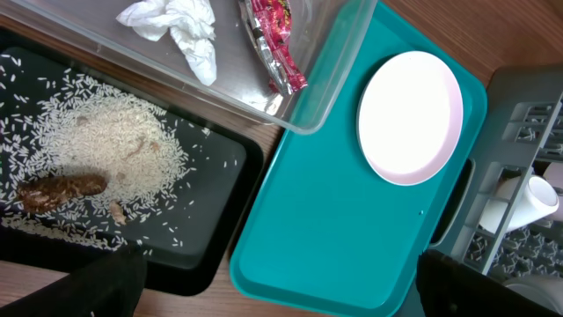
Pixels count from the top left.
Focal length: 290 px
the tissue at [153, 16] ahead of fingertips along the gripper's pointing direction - 21 centimeters
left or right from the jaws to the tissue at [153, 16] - Left
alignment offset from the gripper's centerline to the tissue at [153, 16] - Left by 12 centimeters, up by 8 centimeters
